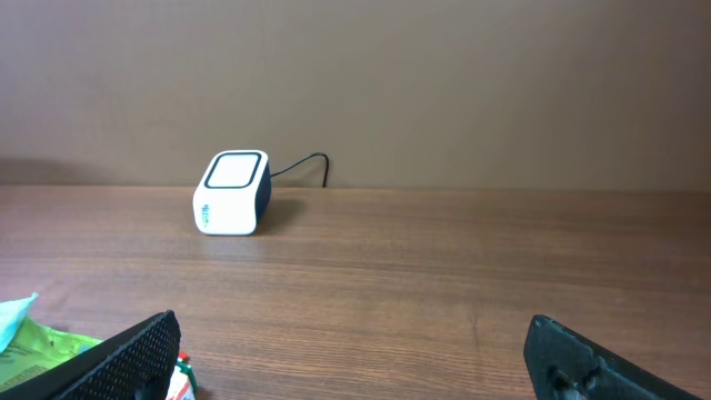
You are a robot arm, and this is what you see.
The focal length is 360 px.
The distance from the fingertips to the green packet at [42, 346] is 35.0 cm.
